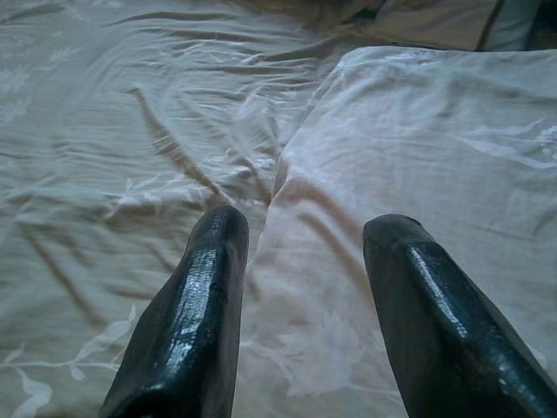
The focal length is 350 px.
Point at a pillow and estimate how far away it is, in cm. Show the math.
Location: (436, 23)
Endpoints: (373, 25), (488, 25)
Size in the image = 488 - 373 = 115 px
Real size ≈ 21.1 cm
Depth = focal length × real size / size in the image = 350 × 21.1 / 115 = 64.2 cm
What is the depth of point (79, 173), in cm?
46.8
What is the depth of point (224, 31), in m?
0.722
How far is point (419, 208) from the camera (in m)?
0.302
